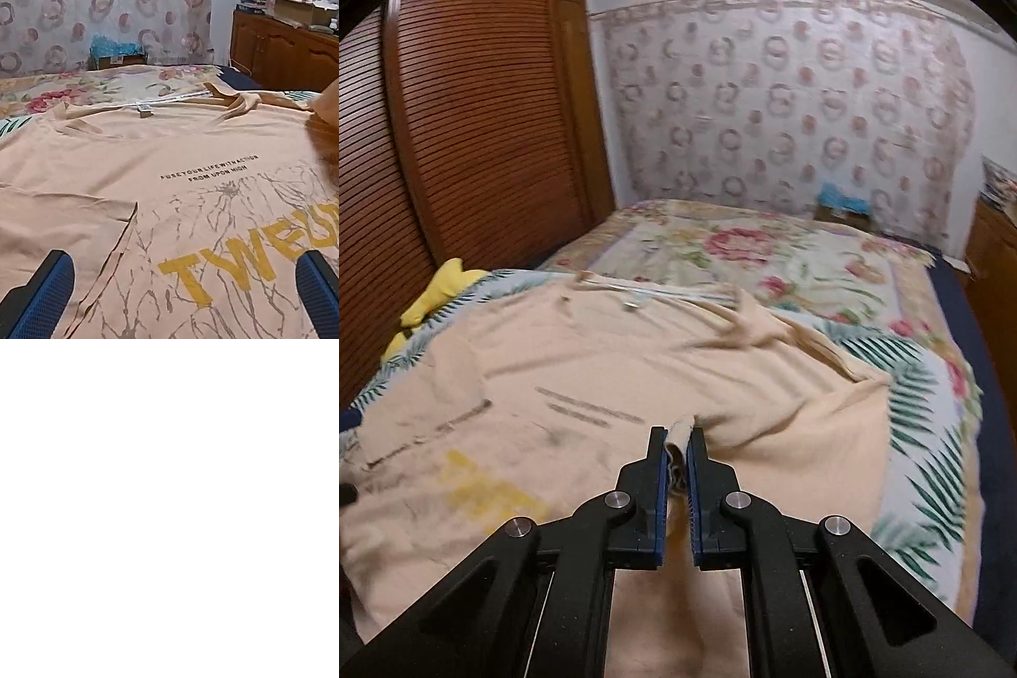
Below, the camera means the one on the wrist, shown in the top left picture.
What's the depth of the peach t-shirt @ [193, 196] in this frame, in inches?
About 10.6 in from the camera.

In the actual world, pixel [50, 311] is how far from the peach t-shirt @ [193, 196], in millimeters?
187 mm

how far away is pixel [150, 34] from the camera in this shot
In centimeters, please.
I'd say 205.6 cm.

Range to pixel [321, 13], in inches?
Estimated at 62.5 in.

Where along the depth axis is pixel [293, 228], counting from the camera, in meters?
About 0.237 m from the camera.

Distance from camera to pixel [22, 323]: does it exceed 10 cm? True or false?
false

